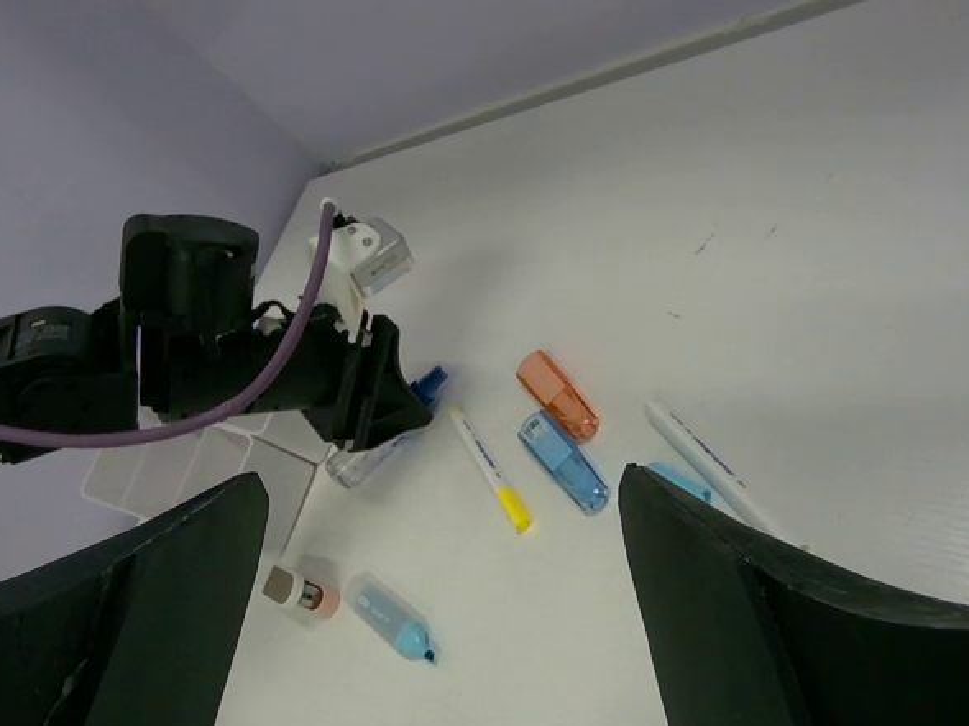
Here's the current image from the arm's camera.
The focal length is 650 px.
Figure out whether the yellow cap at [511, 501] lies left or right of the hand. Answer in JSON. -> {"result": "right"}
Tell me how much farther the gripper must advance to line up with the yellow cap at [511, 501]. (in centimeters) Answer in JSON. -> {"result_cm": 14.0}
